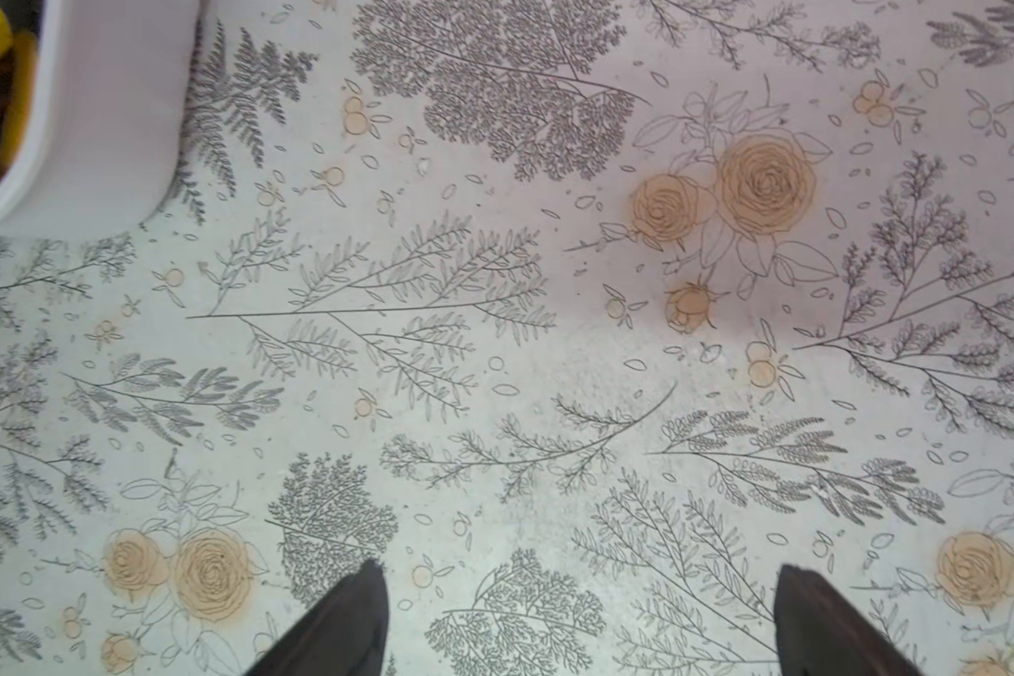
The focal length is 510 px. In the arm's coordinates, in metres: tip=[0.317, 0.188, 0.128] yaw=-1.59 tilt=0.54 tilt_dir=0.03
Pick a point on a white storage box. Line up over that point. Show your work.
White storage box: pixel (88, 179)
Going straight down, the gripper lands at: (585, 469)
Offset right in the picture ≈ -0.191 m
Offset up in the picture ≈ 0.104 m
Picture right, in the arm's axes = (cos(yaw), sin(yaw)) = (cos(-1.59), sin(-1.59)) = (-0.019, -1.000)
Picture up, in the arm's axes = (-sin(yaw), cos(yaw)) = (1.000, -0.019)
Move = offset right * picture right + offset up * picture up = -0.191 * (-0.019, -1.000) + 0.104 * (1.000, -0.019) = (0.108, 0.189) m
New position = tip + move = (0.317, 0.188) + (0.108, 0.189) = (0.425, 0.377) m
Distance to move = sqrt(0.108^2 + 0.189^2) = 0.218 m
Lined up before the move (within 0.02 m)? 0.218 >= 0.02, so no
